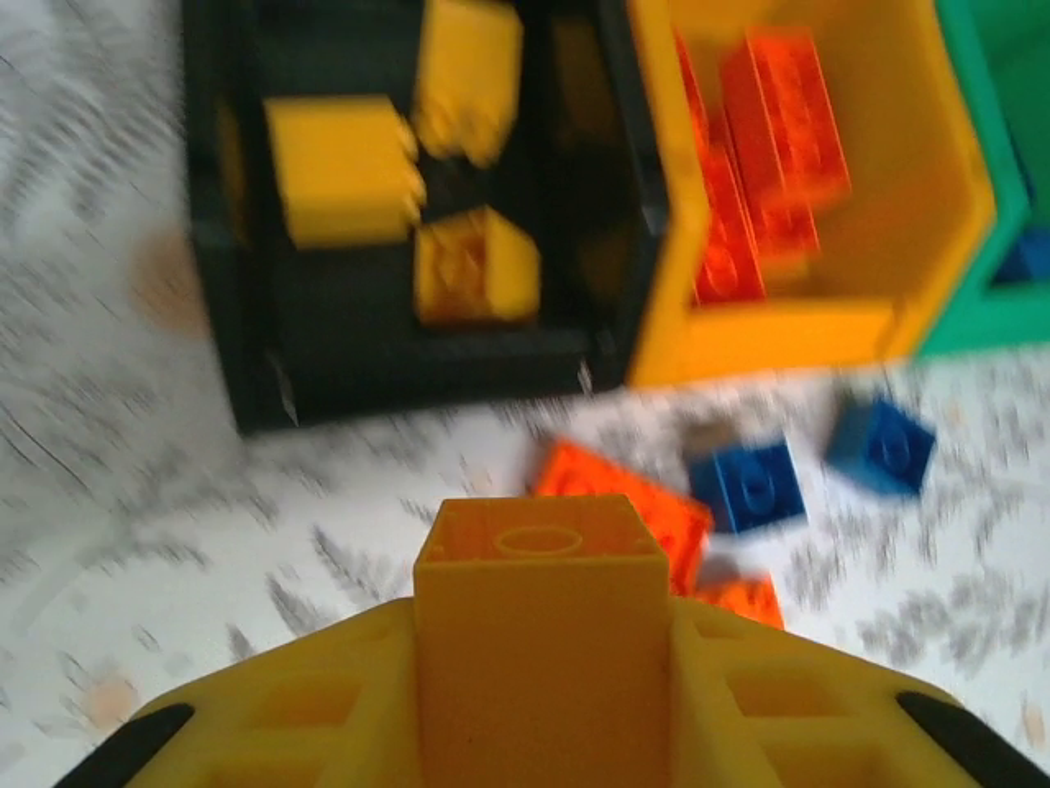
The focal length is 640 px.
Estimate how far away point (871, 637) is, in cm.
25.5
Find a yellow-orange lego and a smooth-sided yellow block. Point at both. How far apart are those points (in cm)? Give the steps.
Yellow-orange lego: at (476, 261), depth ≈ 21.3 cm
Smooth-sided yellow block: at (351, 187), depth ≈ 19.6 cm
Difference across the image ≈ 4.2 cm
Depth difference = 21.3 - 19.6 = 1.7 cm
Total distance = sqrt(difference across the image^2 + depth difference^2) = sqrt(4.2^2 + 1.7^2) = 4.5 cm
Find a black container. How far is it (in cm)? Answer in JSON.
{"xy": [581, 163], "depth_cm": 20.4}
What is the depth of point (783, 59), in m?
0.240
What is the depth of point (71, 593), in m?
0.184
